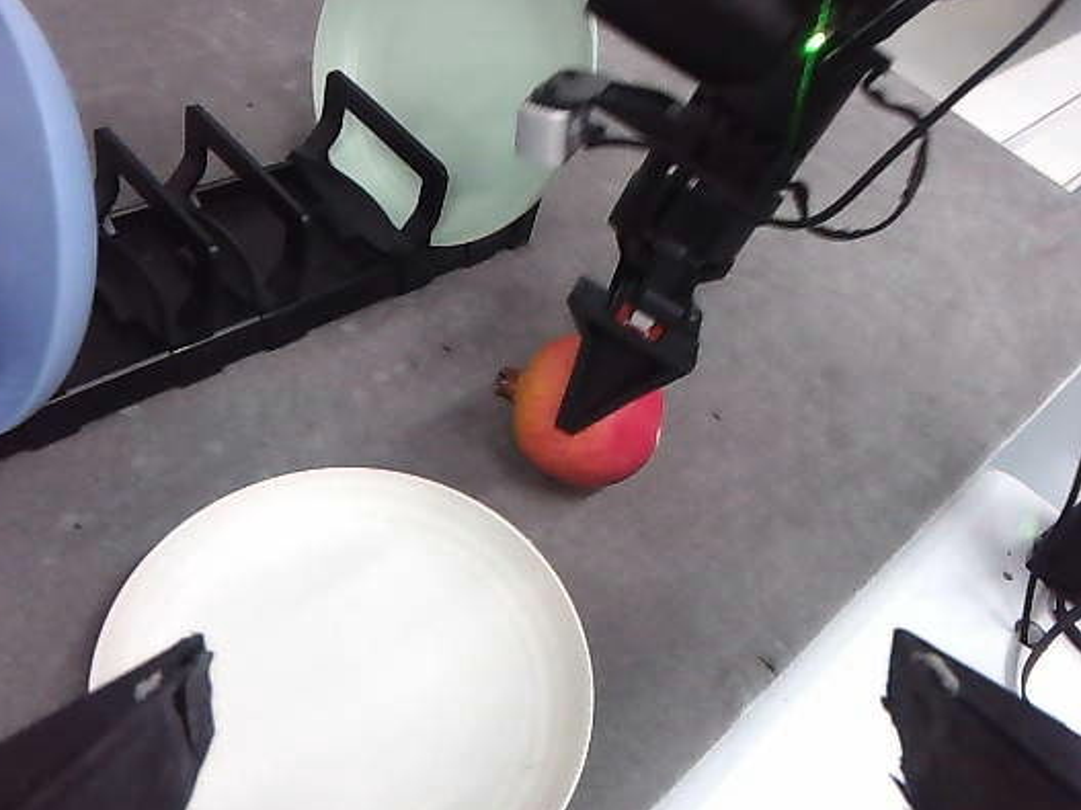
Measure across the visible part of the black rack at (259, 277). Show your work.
Actual size ≈ 13.3 cm
Edge pixels: (105, 130), (208, 376)
Size in the image = √((208 - 105)² + (376 - 130)²) = 267 px
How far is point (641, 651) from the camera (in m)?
0.46
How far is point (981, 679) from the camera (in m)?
0.11
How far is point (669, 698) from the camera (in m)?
0.45
